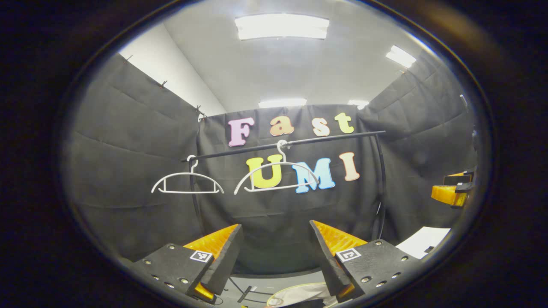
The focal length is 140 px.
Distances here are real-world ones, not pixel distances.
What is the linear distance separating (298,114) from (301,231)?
1274 millimetres

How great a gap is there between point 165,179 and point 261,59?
2473 millimetres

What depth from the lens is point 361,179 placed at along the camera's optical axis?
1.03 meters

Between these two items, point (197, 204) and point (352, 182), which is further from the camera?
point (352, 182)

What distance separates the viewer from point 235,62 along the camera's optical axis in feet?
6.02

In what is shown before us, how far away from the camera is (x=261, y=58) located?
1812 millimetres

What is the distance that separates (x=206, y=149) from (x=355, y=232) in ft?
5.76

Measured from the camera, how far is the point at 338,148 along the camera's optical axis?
1153 mm

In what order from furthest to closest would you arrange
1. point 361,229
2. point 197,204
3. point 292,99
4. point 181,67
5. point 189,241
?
point 292,99 > point 181,67 > point 361,229 > point 189,241 > point 197,204

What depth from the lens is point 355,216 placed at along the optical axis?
962 millimetres

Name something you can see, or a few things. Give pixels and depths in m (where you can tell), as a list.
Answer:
- white sheet (421, 241)
- black rail (299, 141): 0.530 m
- hamper (299, 293)

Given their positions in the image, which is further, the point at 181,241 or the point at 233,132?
the point at 233,132

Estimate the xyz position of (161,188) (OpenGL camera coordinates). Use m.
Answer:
(-0.809, -0.270, -0.714)

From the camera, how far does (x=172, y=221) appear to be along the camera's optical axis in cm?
68.7

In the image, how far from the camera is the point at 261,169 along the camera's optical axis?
1.17 meters

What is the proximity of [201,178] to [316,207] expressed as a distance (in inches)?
41.21

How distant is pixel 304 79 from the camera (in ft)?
7.54

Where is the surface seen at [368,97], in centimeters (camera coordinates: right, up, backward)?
(227.2, 156.3, -239.2)
